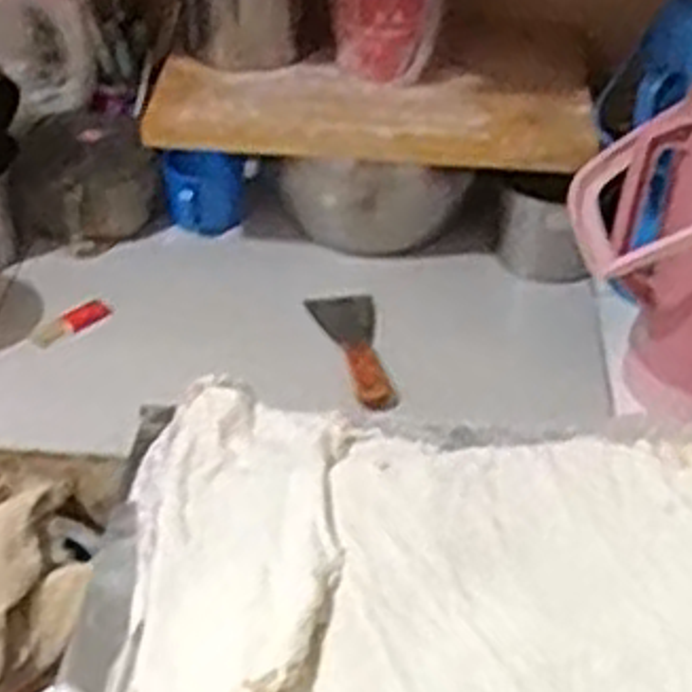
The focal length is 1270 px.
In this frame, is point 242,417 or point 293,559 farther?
point 242,417

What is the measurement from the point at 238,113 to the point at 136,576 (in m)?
0.500

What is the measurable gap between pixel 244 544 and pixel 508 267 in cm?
54.5

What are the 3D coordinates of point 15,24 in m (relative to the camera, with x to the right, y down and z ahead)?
(-0.343, -0.334, 1.325)

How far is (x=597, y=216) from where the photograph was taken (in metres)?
1.150

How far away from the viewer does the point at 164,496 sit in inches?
38.48

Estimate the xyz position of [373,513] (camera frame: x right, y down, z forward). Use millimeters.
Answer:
(20, 120, 912)

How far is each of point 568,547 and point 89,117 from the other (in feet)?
2.654

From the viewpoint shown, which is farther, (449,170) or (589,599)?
(449,170)

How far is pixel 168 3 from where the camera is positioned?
1.365 metres

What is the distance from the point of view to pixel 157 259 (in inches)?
53.92

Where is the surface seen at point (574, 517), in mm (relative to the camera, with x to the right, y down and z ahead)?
(166, 125, 922)

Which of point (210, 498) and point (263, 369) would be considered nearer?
point (210, 498)

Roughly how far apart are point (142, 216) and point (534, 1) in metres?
0.486

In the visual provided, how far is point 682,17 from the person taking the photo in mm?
1157

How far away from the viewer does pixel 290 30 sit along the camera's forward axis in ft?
4.504

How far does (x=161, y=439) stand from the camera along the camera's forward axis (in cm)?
103.9

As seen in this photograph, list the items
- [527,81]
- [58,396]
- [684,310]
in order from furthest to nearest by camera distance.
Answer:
[527,81]
[58,396]
[684,310]

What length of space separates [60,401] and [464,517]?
19.62 inches

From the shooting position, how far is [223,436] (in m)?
1.010

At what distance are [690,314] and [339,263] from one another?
0.421 metres

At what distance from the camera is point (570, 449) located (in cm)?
97.2

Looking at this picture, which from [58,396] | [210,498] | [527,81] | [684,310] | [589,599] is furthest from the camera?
[527,81]
